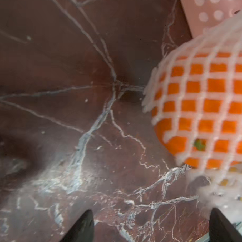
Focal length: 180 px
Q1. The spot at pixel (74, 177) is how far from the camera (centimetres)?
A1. 13.6 cm

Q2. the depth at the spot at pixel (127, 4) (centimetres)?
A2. 13.1 cm

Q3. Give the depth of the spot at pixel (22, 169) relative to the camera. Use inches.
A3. 4.5 in

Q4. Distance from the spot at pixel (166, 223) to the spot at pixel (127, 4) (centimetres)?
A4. 24.1 cm

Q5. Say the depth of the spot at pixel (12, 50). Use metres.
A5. 0.099 m

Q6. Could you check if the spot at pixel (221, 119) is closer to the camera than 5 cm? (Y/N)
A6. N

